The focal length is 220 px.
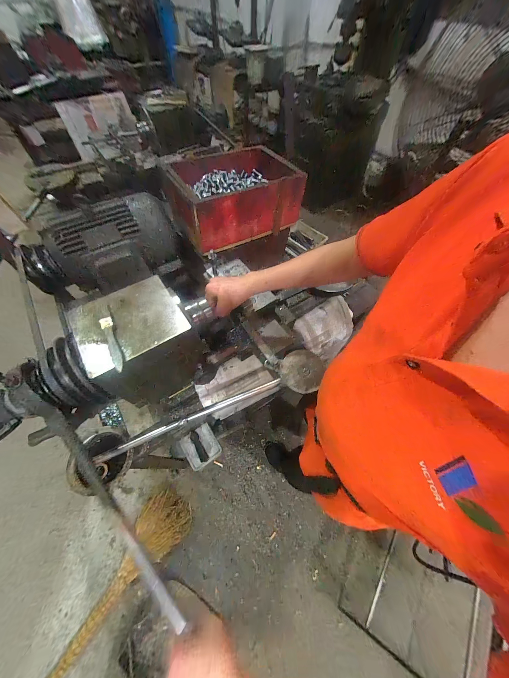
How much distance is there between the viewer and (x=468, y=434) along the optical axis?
0.510 feet

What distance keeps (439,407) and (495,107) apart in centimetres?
136.9

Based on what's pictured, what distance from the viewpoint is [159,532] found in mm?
984

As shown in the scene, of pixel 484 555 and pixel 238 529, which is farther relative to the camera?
pixel 238 529

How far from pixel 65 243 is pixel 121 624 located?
1.360m

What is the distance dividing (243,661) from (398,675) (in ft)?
1.930

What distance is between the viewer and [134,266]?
0.659 meters

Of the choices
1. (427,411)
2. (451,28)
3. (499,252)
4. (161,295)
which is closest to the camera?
(499,252)

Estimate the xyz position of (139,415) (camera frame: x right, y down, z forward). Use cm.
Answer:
(-30.2, 20.2, 58.7)

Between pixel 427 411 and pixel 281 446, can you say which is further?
pixel 281 446

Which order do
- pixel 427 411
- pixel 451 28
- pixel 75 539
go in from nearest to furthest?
1. pixel 427 411
2. pixel 451 28
3. pixel 75 539

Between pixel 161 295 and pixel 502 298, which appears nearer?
pixel 502 298

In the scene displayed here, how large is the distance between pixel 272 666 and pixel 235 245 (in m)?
1.514

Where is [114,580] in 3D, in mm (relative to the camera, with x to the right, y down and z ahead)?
(-584, 1008, 928)

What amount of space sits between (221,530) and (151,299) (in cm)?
116.1

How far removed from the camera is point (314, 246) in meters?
0.964

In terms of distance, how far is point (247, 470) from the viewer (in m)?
1.183

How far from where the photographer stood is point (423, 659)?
0.842m

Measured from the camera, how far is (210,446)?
2.035ft

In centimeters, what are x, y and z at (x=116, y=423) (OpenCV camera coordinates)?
(-36.6, 22.4, 59.0)

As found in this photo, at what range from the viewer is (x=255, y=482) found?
1157 millimetres

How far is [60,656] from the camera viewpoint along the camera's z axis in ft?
2.733

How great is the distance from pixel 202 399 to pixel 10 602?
4.249 feet
